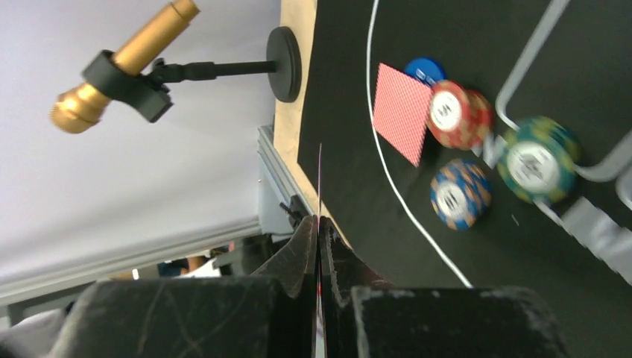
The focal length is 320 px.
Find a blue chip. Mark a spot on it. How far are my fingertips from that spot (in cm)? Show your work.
Where the fingertips would meet: pixel (317, 240), depth ≈ 14.8 cm
Blue chip: pixel (424, 70), depth ≈ 24.8 cm
Forward = object depth − fingertip depth = 24.8 − 14.8 = 10.0 cm
Right of the fingertips ≈ 8.1 cm
Down from the fingertips ≈ -11.3 cm
Total distance = √(forward² + right² + down²) = √(10.0² + 8.1² + (-11.3)²) = 17.1 cm
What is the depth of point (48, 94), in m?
0.470
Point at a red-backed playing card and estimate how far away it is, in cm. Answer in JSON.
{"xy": [402, 95], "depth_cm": 26.7}
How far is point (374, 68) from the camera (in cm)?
30.9
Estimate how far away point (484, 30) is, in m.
0.203
